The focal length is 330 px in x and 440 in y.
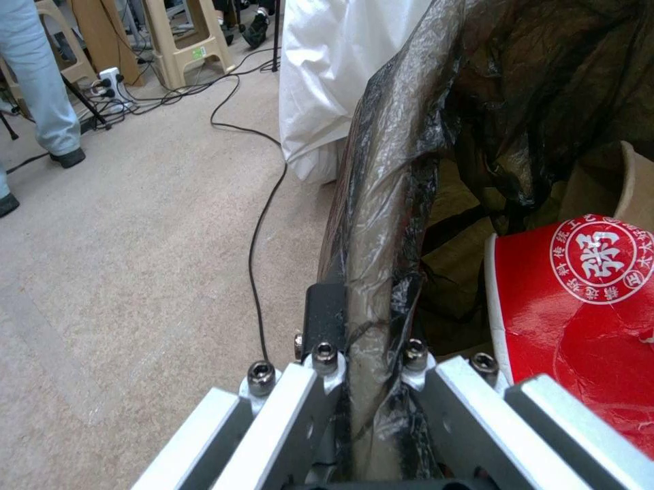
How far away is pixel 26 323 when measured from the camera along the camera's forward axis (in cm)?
70.8

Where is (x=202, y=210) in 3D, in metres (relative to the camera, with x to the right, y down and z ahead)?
(-0.317, -0.069, 0.858)

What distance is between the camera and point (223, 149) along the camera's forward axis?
3.515ft

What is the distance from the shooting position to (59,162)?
1.290 m

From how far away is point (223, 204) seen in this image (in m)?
0.858

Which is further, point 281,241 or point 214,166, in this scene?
point 214,166

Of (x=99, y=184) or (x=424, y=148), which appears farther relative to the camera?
(x=99, y=184)

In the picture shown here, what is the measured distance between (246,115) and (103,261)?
620mm

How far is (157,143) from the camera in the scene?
121.8 cm

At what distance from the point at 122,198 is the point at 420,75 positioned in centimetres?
107.3

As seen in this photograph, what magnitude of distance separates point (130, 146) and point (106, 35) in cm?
89.8

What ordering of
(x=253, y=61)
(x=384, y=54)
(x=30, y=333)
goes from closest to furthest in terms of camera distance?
(x=384, y=54), (x=30, y=333), (x=253, y=61)

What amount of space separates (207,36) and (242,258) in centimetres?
135.3

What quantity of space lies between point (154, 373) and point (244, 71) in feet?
4.266

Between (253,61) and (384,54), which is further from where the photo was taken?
(253,61)

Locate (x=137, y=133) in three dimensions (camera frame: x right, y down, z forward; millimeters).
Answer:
(-756, -342, 1333)

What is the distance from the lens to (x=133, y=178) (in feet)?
3.492

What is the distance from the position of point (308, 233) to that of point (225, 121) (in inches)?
27.45

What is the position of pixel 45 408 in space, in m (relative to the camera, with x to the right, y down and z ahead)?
(-0.472, 0.206, 0.555)

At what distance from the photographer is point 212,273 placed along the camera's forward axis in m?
0.692

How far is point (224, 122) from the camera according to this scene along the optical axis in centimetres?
122.0

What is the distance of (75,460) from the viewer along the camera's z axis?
0.485 metres

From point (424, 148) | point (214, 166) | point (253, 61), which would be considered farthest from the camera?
point (253, 61)
